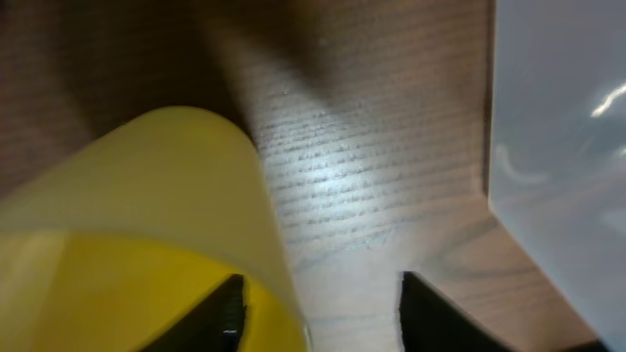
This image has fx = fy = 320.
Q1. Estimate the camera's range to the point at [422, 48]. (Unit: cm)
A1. 12.1 centimetres.

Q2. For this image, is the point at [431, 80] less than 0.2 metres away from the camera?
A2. Yep.

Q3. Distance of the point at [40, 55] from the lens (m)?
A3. 0.101 metres.

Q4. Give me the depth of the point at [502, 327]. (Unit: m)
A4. 0.239 metres.

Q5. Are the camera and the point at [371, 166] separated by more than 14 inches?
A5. Nope.

